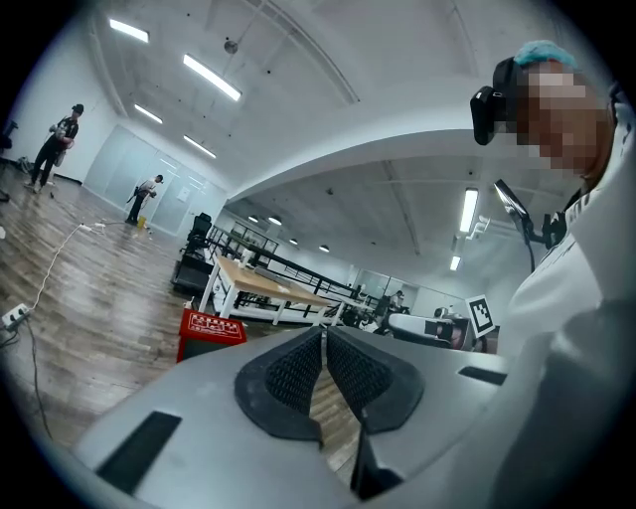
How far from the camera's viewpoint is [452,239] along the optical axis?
3.507m

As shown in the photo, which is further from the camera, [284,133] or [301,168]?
[284,133]

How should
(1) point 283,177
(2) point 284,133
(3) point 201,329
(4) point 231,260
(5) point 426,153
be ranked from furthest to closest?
1. (2) point 284,133
2. (1) point 283,177
3. (4) point 231,260
4. (5) point 426,153
5. (3) point 201,329

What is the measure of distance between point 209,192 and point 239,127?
2.766 meters

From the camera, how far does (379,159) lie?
1.194 m

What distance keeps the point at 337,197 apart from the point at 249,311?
3.886 meters

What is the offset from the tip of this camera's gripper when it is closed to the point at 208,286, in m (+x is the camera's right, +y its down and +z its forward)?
(-1.256, 0.321, 1.312)

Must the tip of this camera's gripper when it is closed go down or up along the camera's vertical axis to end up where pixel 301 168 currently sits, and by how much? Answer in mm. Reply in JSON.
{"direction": "up", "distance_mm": 1159}

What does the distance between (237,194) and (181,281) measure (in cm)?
371.1

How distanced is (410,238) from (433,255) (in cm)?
144.9

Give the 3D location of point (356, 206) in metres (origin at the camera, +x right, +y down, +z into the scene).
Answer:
(1.086, -1.442, 4.446)

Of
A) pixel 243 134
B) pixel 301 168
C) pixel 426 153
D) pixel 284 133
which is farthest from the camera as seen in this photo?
pixel 243 134

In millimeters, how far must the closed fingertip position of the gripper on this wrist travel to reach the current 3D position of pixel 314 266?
6200

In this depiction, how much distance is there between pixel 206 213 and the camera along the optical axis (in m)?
4.714

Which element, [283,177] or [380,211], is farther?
[380,211]

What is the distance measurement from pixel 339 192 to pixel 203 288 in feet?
12.972

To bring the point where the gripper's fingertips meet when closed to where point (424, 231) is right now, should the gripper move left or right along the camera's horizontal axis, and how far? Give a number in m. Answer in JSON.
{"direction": "right", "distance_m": 3.082}

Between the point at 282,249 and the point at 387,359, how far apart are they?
723.4 centimetres

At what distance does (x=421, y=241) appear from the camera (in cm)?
451.7

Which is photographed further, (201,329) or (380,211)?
(380,211)

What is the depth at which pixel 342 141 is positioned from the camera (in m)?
1.403

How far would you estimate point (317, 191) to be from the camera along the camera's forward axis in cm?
461.7

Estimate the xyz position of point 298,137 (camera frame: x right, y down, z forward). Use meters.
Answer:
(-0.484, -2.517, 2.791)

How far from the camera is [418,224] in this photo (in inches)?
150.82

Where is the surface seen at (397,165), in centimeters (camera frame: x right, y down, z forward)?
(144.2, -166.5, 244.5)

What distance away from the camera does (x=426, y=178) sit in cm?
236.6

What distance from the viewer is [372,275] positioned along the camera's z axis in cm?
562.6
